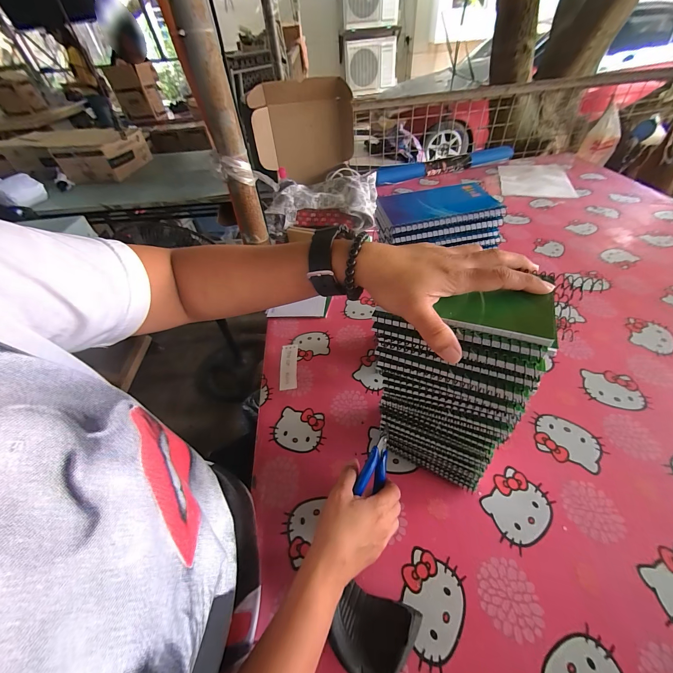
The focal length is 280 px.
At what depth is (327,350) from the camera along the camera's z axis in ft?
1.883

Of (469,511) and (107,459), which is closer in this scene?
(107,459)

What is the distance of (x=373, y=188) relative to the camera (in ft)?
2.928

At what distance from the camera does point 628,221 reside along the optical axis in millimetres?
790

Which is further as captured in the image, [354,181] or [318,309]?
[354,181]

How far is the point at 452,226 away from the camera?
1.075 feet

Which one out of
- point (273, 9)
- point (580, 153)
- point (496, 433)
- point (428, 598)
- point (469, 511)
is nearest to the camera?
point (496, 433)

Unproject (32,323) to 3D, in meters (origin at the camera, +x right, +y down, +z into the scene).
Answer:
(-0.213, -0.009, 0.200)

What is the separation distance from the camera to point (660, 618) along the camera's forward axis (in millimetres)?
291

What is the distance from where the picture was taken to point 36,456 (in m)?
0.155

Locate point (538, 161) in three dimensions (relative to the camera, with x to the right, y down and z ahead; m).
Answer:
(0.806, -0.697, 1.137)

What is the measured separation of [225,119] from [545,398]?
2.551 ft

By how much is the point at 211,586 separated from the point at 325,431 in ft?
0.828

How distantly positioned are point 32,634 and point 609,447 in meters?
0.591

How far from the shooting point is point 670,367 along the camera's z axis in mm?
481

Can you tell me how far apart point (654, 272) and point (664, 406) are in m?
0.394

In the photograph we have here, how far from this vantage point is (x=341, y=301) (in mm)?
670

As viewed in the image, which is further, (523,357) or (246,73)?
(246,73)

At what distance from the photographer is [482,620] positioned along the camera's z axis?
0.990 feet

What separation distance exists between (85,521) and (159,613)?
7.1 centimetres

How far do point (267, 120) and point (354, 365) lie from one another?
3.278 ft

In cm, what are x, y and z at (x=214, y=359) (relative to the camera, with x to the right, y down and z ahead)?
(-69.7, 12.9, 163.1)

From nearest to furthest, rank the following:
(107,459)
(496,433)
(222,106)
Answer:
(107,459), (496,433), (222,106)
